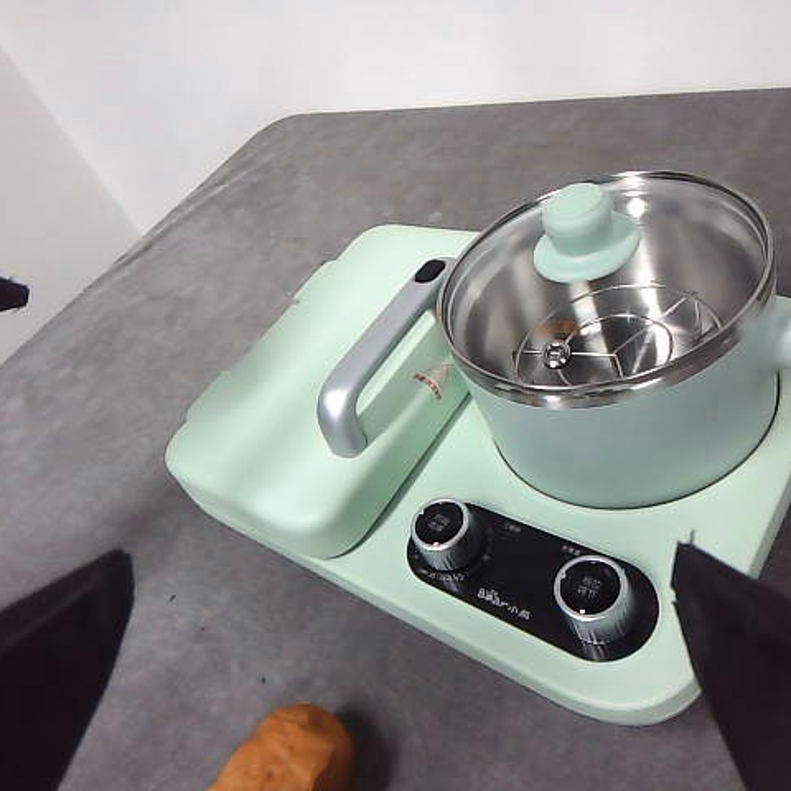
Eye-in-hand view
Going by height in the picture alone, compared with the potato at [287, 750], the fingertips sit higher.
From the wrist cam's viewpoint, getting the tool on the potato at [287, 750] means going down.
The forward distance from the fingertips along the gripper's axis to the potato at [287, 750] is 0.170 m.
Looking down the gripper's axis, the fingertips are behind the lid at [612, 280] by 0.250 m.
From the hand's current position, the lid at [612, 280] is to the right.
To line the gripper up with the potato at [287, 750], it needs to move 0.056 m to the left.
